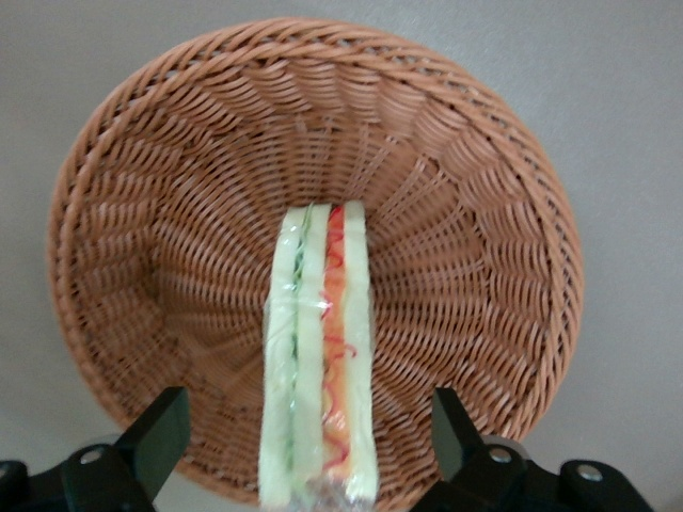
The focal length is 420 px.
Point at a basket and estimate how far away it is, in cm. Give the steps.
Location: (470, 213)
Endpoints: (48, 250), (582, 276)
Apparent size = sqrt((582 - 48)^2 + (276 - 250)^2) = 535 px
Physical size: about 28.3 cm
Distance from the camera = focal length * physical size / apparent size = 420 * 28.3 / 535 = 22.2 cm
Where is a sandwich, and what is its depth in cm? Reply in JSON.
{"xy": [318, 353], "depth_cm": 18.8}
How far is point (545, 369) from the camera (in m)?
0.223
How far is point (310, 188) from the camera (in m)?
0.247
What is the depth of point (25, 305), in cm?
31.0
